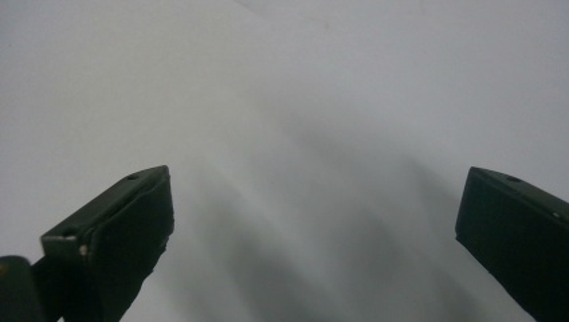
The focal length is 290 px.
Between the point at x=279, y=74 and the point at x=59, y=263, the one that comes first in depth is the point at x=59, y=263.
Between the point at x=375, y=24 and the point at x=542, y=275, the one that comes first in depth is the point at x=542, y=275.
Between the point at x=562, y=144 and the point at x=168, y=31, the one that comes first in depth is the point at x=562, y=144.
